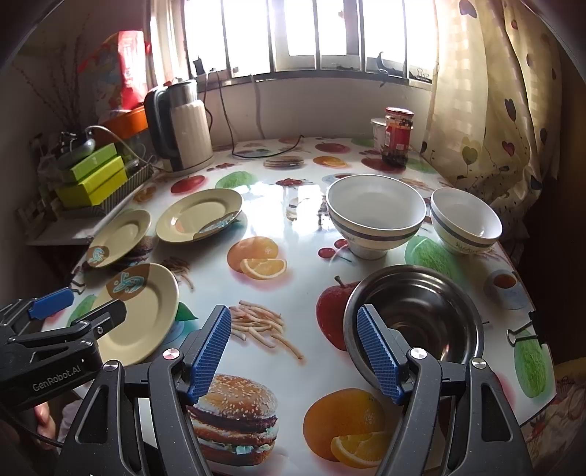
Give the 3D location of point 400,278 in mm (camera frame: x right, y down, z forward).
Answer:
(101, 27, 194)

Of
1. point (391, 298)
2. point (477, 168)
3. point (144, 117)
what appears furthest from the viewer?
point (144, 117)

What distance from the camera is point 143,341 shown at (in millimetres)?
184

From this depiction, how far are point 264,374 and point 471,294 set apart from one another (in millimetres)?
245

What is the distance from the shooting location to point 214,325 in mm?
95

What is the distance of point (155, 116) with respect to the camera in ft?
1.12

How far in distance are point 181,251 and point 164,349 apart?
146mm

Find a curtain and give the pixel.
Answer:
[494,91]

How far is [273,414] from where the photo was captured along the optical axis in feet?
0.47

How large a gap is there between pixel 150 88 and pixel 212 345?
0.89 m

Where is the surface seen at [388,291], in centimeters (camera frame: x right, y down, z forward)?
(8.9, 3.9, 19.3)

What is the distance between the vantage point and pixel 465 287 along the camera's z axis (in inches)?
8.28

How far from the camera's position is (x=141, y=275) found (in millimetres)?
249

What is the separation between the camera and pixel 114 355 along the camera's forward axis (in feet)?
0.54

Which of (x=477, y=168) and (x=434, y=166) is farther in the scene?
(x=434, y=166)

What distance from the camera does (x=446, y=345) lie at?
157 millimetres

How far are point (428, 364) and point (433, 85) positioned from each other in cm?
71.5

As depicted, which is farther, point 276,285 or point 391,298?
point 276,285

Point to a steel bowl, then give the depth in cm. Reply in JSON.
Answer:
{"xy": [421, 314], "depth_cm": 18.6}
